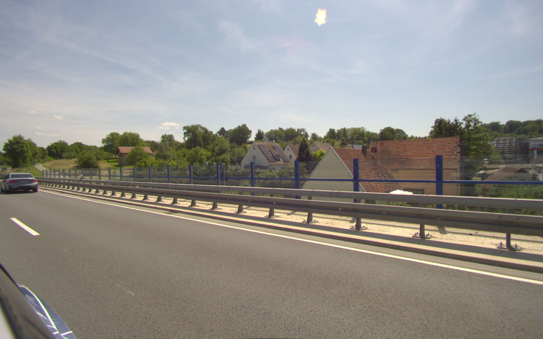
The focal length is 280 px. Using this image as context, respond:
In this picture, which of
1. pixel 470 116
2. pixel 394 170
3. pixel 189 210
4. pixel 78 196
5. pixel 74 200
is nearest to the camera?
pixel 189 210

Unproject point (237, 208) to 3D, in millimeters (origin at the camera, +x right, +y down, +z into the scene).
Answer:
(-1004, 1328, 9657)

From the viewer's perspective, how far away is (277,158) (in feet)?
221

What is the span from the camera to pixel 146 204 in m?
11.8

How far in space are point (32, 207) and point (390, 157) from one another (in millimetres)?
53829

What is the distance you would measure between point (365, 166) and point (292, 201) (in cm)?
3297

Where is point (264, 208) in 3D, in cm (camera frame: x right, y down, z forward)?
(-8, 129, 934)

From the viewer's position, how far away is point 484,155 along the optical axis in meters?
67.1

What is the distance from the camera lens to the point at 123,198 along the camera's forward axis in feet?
47.0

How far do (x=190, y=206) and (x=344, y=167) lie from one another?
2531 cm

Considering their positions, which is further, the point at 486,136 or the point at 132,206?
the point at 486,136

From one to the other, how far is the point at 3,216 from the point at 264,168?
2181 inches

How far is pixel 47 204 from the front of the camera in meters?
13.1

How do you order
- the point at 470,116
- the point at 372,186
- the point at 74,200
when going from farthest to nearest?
the point at 470,116 > the point at 372,186 > the point at 74,200

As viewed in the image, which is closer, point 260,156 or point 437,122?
point 260,156

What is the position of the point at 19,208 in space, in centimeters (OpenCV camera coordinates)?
(-1054, 163, 1201)

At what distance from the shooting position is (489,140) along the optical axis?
6875 centimetres

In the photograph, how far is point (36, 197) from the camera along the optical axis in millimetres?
16892

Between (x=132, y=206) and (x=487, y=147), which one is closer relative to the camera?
(x=132, y=206)

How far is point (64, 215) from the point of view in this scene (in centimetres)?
954

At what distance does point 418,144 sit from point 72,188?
175 feet

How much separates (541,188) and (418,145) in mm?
30327

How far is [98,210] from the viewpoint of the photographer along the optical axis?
36.1 ft
